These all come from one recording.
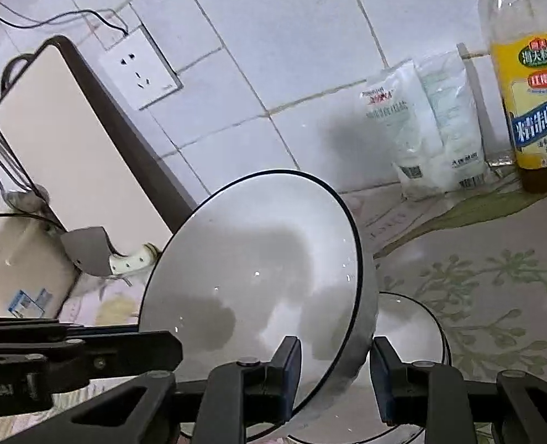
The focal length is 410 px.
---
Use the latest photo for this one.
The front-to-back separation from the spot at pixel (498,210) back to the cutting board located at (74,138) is 19.0cm.
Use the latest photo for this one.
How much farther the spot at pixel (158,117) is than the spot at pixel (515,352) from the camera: 26.7cm.
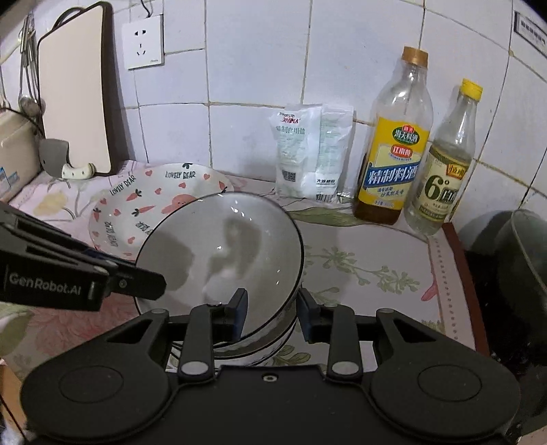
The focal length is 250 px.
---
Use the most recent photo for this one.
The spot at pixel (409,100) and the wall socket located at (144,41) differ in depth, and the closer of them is the spot at pixel (409,100).
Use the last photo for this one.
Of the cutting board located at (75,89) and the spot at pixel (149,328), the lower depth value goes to the spot at pixel (149,328).
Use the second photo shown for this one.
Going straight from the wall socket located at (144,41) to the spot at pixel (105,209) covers 28.6cm.
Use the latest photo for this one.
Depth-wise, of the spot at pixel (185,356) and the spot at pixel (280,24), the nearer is the spot at pixel (185,356).
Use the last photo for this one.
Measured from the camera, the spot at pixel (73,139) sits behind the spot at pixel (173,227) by 22.0cm.
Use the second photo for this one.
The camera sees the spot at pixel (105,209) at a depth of 30.0cm.
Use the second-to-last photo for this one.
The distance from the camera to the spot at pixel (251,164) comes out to 53.0cm.
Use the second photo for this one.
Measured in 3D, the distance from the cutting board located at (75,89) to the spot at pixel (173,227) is 45.4cm.
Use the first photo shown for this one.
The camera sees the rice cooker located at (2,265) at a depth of 61.0cm.
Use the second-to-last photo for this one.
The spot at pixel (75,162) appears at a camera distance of 57.4cm.
